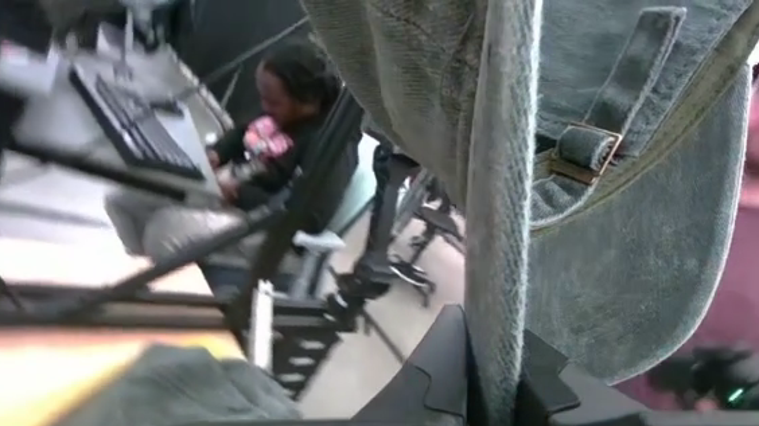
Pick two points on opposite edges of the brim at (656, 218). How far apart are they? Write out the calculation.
Actual span ≈ 5.7 cm
Edges: (614, 170), (715, 287)
Span in the image = √((715 − 614)² + (287 − 170)²) = 155 px
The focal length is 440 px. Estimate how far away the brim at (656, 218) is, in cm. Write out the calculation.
Distance = focal length × actual span ÷ span in the image = 440 × 5.7 ÷ 155 = 16.2 cm
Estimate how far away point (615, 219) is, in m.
0.16
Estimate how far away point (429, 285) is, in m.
3.75
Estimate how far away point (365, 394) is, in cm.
221.8
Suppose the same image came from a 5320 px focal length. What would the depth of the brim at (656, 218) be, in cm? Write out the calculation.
Distance = focal length × actual span ÷ span in the image = 5320 × 5.7 ÷ 155 = 195.6 cm
